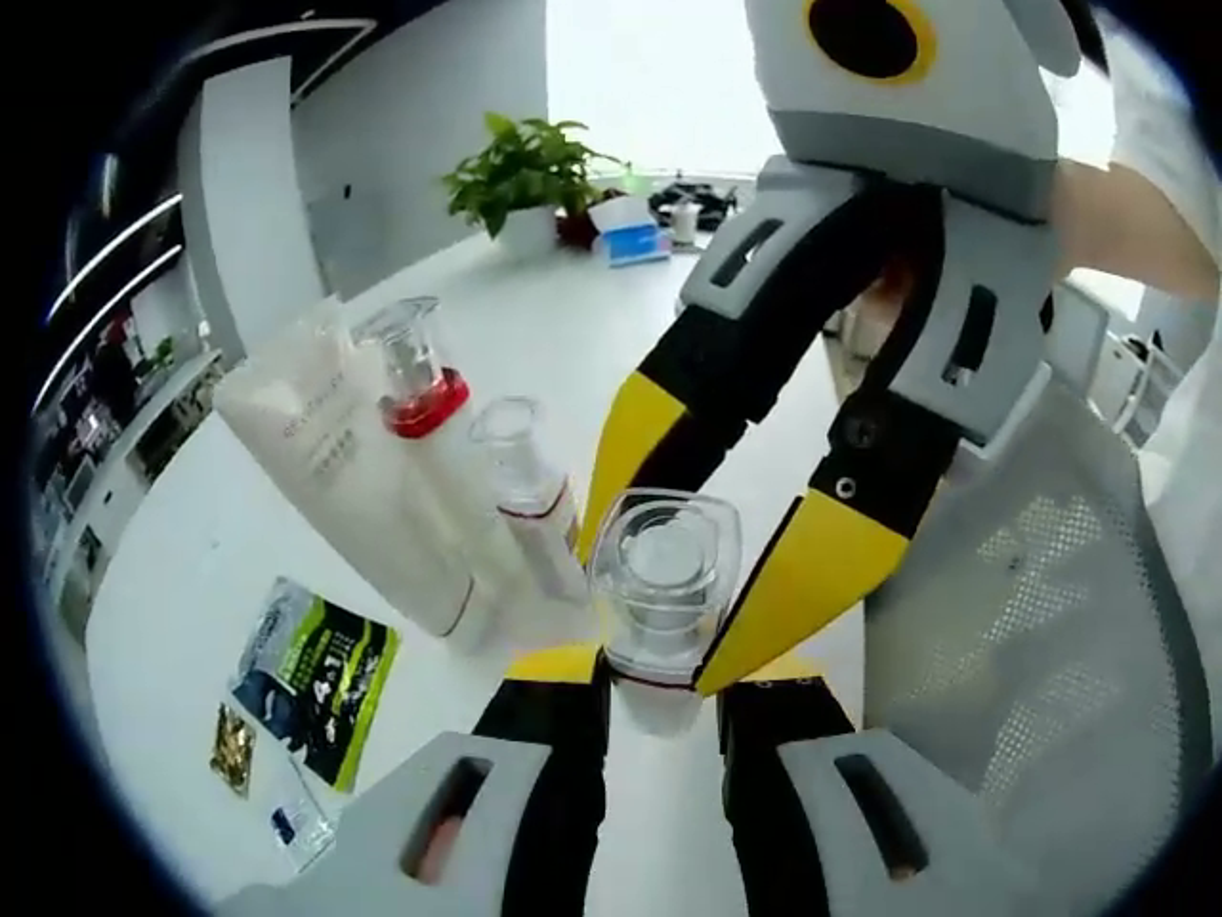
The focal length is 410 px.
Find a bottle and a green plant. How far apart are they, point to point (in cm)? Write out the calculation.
Bottle: at (537, 501), depth ~ 15.7 cm
Green plant: at (531, 167), depth ~ 65.5 cm
Difference in the image plane ~ 68.9 cm
Depth difference = 65.5 - 15.7 = 49.8 cm
Total distance = sqrt(difference in the image plane**2 + depth difference**2) = sqrt(68.9**2 + 49.8**2) = 85.0 cm
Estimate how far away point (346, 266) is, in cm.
210.9
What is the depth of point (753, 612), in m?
0.068
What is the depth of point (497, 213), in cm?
66.8
